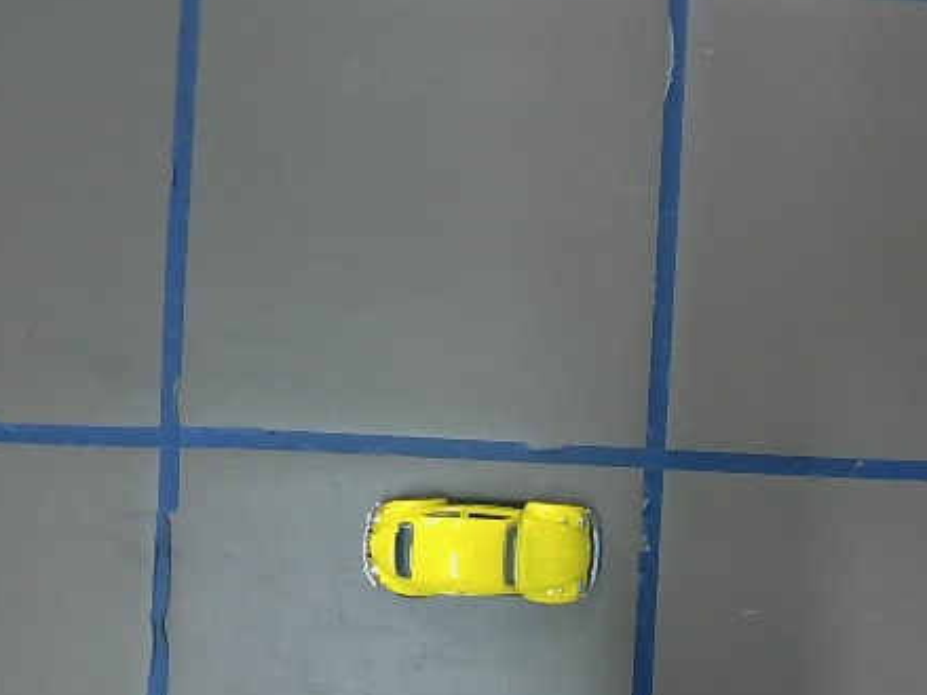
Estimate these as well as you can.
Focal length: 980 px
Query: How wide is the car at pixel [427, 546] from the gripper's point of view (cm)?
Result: 4.4 centimetres
